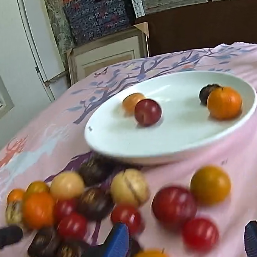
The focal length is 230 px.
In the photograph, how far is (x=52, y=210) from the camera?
0.246 m

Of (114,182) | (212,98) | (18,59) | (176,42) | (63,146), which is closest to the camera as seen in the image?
(114,182)

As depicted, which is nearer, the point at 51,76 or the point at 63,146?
the point at 63,146

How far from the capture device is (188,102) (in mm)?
382

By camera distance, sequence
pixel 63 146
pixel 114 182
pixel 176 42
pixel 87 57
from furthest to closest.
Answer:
1. pixel 87 57
2. pixel 176 42
3. pixel 63 146
4. pixel 114 182

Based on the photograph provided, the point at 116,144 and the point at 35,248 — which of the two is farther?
the point at 116,144

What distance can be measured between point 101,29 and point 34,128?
1245 mm

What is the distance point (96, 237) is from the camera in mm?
217

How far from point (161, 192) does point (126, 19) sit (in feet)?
4.927

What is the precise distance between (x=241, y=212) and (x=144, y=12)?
4.684 feet

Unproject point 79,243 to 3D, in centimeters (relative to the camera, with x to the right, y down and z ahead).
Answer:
(-4.9, 10.0, 19.1)

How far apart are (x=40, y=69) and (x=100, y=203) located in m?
1.539

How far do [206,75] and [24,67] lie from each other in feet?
4.601

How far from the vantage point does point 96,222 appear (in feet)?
0.769

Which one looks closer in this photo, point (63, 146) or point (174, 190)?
point (174, 190)

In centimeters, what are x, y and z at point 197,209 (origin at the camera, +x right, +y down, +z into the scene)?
(6.3, 7.5, 20.0)

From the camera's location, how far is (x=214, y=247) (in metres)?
0.157

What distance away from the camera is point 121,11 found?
145.4 centimetres

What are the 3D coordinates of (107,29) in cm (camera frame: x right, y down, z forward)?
(-18.5, -70.7, 157.1)

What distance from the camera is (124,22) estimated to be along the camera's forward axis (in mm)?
1482

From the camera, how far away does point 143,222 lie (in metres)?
0.212

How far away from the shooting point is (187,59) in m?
0.623

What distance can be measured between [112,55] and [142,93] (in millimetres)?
1119
